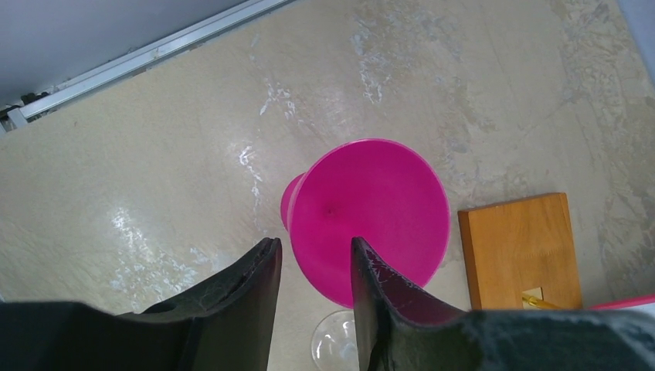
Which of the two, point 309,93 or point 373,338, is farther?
point 309,93

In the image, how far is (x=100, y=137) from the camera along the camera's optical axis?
289 millimetres

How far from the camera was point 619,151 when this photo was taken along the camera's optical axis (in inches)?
15.45

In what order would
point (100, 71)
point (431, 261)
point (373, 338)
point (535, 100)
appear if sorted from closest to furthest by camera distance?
point (373, 338) → point (431, 261) → point (100, 71) → point (535, 100)

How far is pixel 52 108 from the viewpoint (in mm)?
291

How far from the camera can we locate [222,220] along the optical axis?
12.09 inches

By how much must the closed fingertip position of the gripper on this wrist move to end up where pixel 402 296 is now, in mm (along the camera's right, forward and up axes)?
(25, -67, -1)

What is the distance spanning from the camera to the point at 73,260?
0.931 feet

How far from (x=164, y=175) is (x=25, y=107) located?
0.13 m

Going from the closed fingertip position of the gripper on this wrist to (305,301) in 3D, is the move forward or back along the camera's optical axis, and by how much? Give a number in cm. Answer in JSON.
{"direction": "forward", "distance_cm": 17.2}

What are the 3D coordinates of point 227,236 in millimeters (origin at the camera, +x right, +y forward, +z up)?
(-97, 308, -45)

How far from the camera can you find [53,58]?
0.28 meters

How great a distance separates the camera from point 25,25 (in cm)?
23.8

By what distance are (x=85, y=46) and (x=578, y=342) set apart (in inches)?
14.72

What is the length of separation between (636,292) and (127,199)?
56.8 centimetres

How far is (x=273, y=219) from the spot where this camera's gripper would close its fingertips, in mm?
175

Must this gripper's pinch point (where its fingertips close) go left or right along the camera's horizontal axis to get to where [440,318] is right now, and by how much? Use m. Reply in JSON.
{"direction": "right", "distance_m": 0.020}

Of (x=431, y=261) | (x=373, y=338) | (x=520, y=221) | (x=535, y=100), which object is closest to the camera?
(x=373, y=338)

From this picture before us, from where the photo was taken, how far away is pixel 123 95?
293mm

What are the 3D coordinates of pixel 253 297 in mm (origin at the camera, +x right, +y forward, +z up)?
(-22, 91, -30)

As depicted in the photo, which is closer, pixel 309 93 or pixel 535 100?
pixel 309 93

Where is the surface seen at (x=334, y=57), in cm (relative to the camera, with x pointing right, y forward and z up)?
(0.2, 32.9, 13.0)

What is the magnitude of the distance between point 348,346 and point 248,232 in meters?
0.15

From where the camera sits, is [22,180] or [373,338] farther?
[22,180]

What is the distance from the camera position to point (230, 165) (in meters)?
0.31

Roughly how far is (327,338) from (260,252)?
0.791 ft

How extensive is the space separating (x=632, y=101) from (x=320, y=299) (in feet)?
1.43
